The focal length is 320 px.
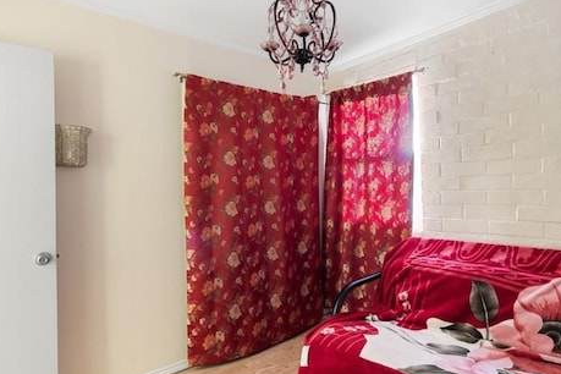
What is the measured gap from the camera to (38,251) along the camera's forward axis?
1.75 metres

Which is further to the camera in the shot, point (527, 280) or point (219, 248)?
point (219, 248)

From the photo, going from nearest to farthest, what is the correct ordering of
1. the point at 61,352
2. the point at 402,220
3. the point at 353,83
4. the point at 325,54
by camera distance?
the point at 325,54 → the point at 61,352 → the point at 402,220 → the point at 353,83

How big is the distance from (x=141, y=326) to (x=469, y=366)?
191 cm

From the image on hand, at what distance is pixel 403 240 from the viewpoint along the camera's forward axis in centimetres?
218

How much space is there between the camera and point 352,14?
2059 millimetres

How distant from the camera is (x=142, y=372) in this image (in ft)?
6.85

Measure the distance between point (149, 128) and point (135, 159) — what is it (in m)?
0.22

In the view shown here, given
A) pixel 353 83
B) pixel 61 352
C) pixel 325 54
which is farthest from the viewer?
pixel 353 83

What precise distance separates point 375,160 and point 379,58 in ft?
2.77

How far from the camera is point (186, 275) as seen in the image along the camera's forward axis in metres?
2.22

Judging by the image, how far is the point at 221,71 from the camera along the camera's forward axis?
2455 mm

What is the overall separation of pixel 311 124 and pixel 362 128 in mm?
481

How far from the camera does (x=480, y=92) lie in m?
1.88

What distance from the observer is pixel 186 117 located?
217cm

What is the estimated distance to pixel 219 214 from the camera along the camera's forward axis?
89.0 inches

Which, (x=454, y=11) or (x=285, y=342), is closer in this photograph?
(x=454, y=11)

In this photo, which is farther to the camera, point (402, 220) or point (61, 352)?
point (402, 220)

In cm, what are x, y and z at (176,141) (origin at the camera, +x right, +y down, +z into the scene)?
(-69, -31, 227)

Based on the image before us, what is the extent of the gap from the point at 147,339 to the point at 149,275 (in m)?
0.41

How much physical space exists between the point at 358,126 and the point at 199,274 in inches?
64.2

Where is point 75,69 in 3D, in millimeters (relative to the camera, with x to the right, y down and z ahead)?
(-1151, -667, 1966)

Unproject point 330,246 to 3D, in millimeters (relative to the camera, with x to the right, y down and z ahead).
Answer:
(455, 524, 2718)
